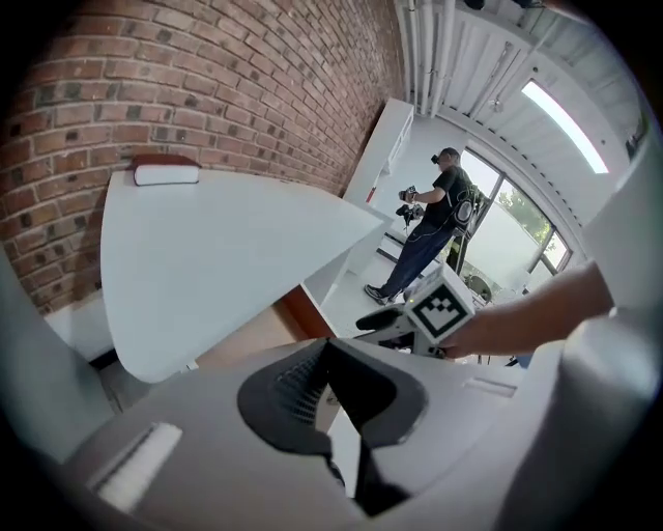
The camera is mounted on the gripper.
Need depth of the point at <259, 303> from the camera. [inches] 5.5 inches, roughly.
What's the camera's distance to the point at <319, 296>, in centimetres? The camera is 108.8 centimetres from the point at <319, 296>.
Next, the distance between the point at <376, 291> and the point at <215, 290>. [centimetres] Best guess: 173.8 centimetres.
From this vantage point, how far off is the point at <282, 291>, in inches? Roughly 6.5 inches from the viewpoint.
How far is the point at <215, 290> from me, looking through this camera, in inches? Its depth is about 5.0 inches.
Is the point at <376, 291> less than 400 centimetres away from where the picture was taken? Yes.
